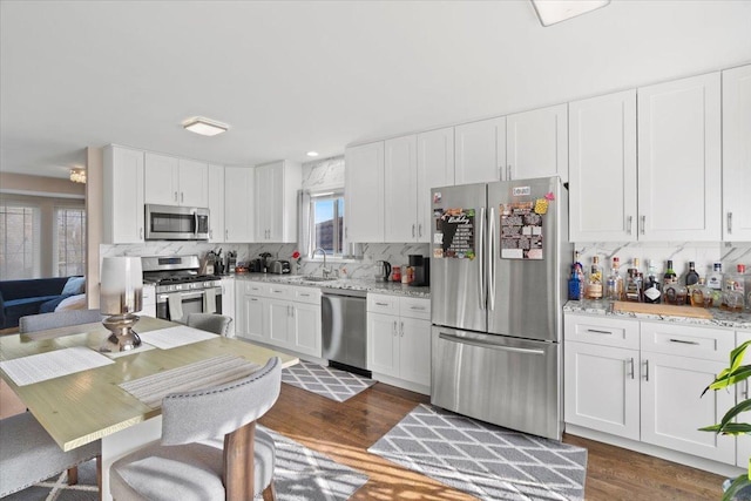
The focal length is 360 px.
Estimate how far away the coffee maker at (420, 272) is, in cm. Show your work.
Edge pixels: (419, 254), (419, 286)
Real span ≈ 31.1 cm
Apparent span = 286 − 254 = 32 px
Depth = focal length × real span ÷ apparent span = 360 × 31.1 ÷ 32 = 349.9 cm
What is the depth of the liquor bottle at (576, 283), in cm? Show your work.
Edge pixels: (576, 261), (574, 300)
Real span ≈ 29.7 cm
Apparent span = √((576 − 574)² + (300 − 261)²) = 39 px
Depth = focal length × real span ÷ apparent span = 360 × 29.7 ÷ 39 = 274.2 cm
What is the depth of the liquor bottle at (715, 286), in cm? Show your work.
Edge pixels: (716, 261), (712, 306)
Real span ≈ 30.4 cm
Apparent span = √((716 − 712)² + (306 − 261)²) = 45 px
Depth = focal length × real span ÷ apparent span = 360 × 30.4 ÷ 45 = 243.2 cm
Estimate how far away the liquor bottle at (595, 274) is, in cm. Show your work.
Edge pixels: (593, 256), (595, 299)
Real span ≈ 33.3 cm
Apparent span = √((595 − 593)² + (299 − 256)²) = 43 px
Depth = focal length × real span ÷ apparent span = 360 × 33.3 ÷ 43 = 278.8 cm
